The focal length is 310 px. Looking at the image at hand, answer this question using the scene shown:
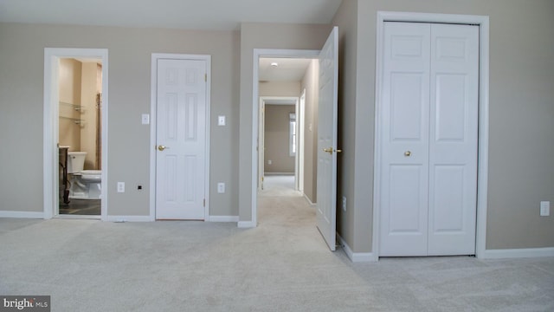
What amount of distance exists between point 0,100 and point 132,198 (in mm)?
2009

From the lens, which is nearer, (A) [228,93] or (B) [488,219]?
(B) [488,219]

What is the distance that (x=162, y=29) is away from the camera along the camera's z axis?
3.74 m

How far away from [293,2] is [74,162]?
4.27m

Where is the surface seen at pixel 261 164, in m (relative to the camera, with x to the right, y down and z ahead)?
(-0.33, 0.18, 6.63)

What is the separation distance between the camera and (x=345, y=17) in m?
2.84

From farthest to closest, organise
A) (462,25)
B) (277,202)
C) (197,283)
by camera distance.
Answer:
(277,202), (462,25), (197,283)

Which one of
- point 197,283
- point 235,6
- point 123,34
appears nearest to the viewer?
point 197,283

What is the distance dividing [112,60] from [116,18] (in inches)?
19.6

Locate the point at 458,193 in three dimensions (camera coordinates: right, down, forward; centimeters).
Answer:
(153, 32, 261)

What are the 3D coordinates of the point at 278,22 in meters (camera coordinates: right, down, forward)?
(0.01, -1.51, 3.51)

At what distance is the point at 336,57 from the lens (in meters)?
2.69

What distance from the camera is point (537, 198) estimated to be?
266 centimetres

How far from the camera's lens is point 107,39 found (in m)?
3.73

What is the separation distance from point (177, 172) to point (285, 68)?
2719 millimetres

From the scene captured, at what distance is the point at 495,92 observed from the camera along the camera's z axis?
2.61 m

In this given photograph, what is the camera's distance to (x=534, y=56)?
104 inches

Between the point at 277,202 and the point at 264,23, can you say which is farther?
the point at 277,202

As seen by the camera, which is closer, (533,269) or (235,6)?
(533,269)

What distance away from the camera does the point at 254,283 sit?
209 cm

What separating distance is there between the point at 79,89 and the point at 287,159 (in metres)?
6.52

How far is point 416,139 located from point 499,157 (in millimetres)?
758

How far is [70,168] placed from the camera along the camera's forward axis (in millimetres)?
4922
